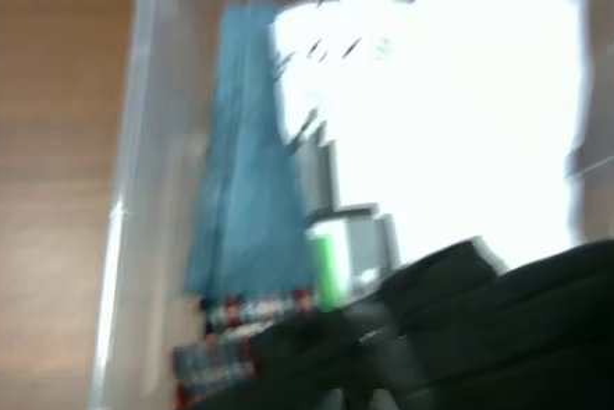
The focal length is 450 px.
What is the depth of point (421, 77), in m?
0.228
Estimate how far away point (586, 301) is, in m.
0.187
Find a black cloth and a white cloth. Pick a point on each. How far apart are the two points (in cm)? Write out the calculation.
Black cloth: pixel (571, 364), depth ≈ 18.9 cm
White cloth: pixel (458, 140), depth ≈ 23.2 cm
Offset in the image plane ≈ 11.2 cm
Depth offset = 23.2 − 18.9 = 4.3 cm
Distance = √(offset in the image plane² + depth offset²) = √(11.2² + 4.3²) = 12.0 cm
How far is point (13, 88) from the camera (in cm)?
34.2
